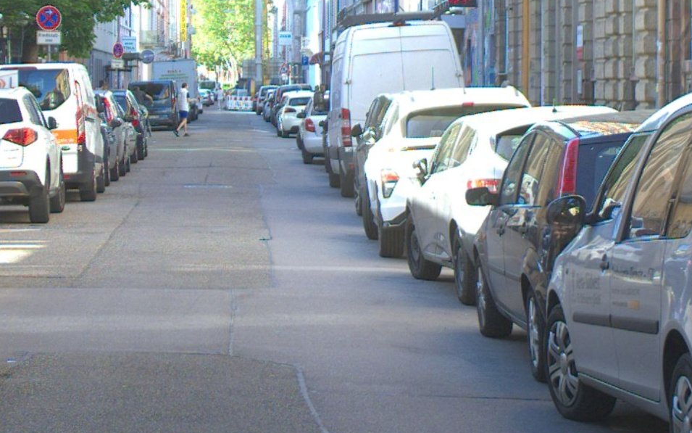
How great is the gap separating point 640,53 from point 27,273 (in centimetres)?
1517

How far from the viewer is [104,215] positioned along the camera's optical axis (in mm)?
32008

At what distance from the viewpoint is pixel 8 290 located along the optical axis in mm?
19870

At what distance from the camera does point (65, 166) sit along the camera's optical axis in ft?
94.7

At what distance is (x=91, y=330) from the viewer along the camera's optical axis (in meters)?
16.6

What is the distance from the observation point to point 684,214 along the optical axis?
1081cm

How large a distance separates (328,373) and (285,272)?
7839 mm

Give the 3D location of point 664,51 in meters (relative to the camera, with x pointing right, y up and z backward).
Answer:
(4.13, 2.13, -32.37)

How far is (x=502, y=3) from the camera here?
5211cm

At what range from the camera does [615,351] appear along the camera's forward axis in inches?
434

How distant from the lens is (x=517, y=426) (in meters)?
12.5

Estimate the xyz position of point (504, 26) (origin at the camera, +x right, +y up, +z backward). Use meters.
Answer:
(3.32, 3.96, -52.12)

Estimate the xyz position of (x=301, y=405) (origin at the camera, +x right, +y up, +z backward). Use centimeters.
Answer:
(-23, -97, -1293)

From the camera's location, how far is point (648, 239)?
10751 mm
